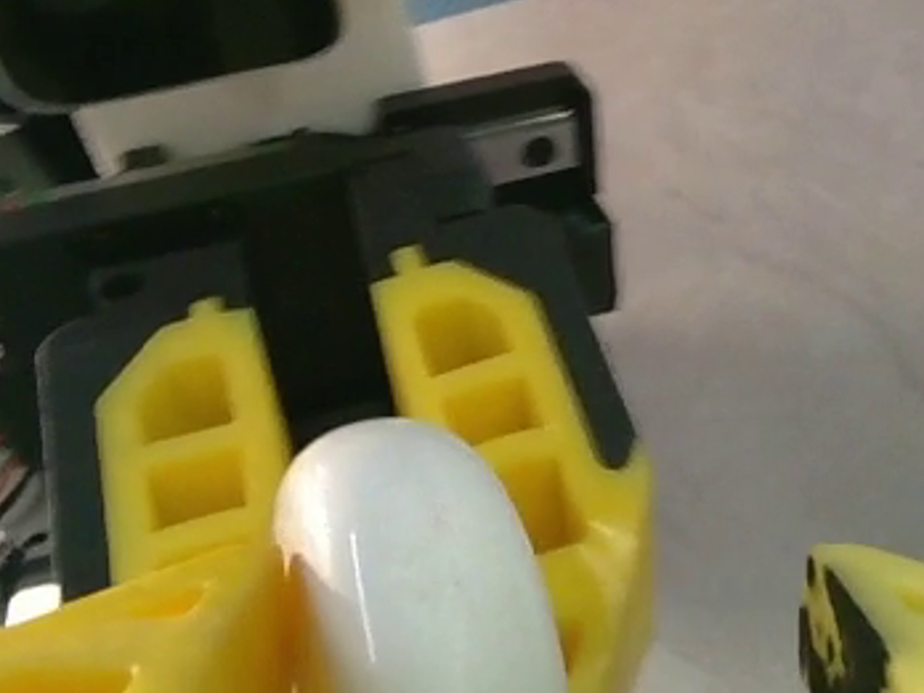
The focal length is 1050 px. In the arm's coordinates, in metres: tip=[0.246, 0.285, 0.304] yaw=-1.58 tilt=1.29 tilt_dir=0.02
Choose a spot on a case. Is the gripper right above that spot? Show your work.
Case: at (428, 633)
Spot straight below the gripper: (551, 601)
Gap right in the image ~ -0.009 m
Gap up in the image ~ -0.008 m
Image right, in the arm's axes = (cos(yaw), sin(yaw)) = (cos(-1.58), sin(-1.58)) = (-0.009, -1.000)
Image up, in the arm's axes = (-sin(yaw), cos(yaw)) = (1.000, -0.009)
Move = gap right * image right + gap up * image up = -0.009 * (-0.009, -1.000) + (-0.008) * (1.000, -0.009) = (-0.008, 0.009) m
Goal = tip + move = (0.246, 0.285) + (-0.008, 0.009) = (0.238, 0.294) m
Length of the move = sqrt((-0.008)**2 + 0.009**2) = 0.012 m
Lined up (within 0.02 m)? 0.012 < 0.02, so yes
